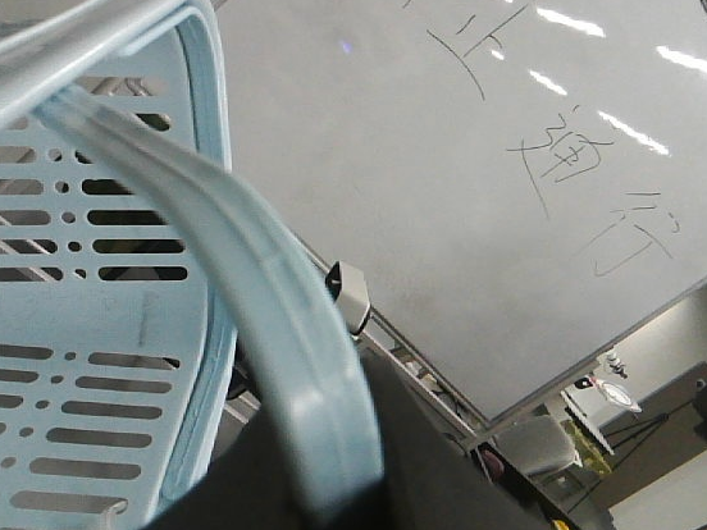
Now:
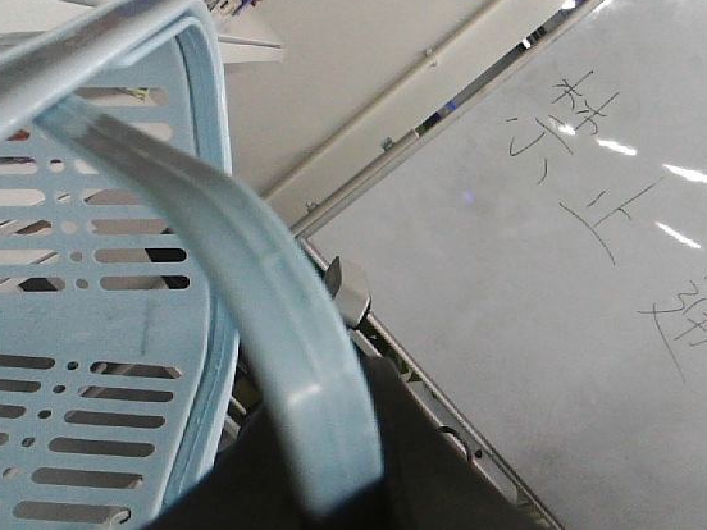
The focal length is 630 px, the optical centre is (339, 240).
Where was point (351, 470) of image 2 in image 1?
moved
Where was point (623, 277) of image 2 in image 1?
[492, 112]
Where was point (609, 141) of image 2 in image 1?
out of view
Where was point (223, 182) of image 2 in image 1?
moved
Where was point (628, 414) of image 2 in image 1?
[495, 254]
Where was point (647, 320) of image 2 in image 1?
[515, 158]
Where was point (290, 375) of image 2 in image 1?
moved
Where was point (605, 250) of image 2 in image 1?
[474, 83]
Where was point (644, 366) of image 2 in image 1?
[512, 205]
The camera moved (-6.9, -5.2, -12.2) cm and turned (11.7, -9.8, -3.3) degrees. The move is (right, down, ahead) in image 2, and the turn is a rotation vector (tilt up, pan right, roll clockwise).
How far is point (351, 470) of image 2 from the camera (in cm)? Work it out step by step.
Same point in image 1: it moved, so can't triangulate
Depth by eye ≈ 7.5 cm
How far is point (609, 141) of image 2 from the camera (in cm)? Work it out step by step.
Same point in image 1: out of view, so can't triangulate
Depth by eye ≈ 118.5 cm
